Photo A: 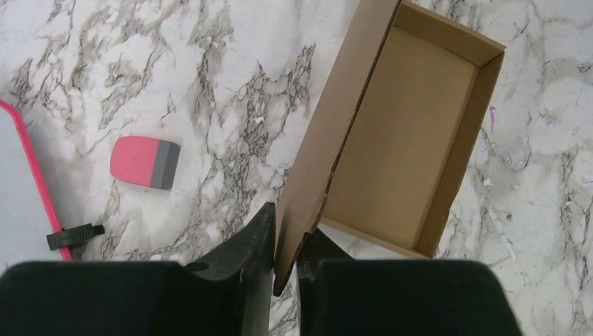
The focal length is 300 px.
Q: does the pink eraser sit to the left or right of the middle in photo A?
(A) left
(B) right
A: (A)
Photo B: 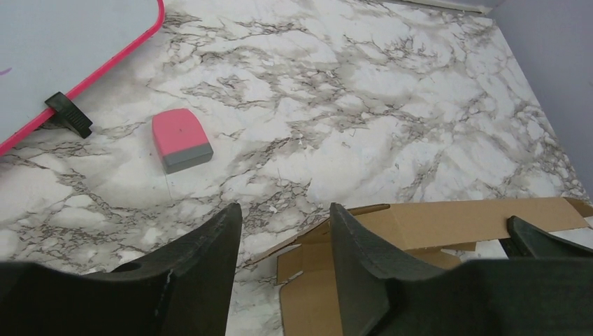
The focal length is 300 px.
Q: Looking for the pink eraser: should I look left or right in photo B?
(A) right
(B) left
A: (B)
